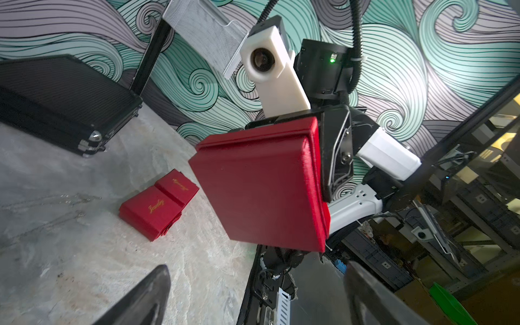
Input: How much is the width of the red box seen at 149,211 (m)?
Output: 0.090
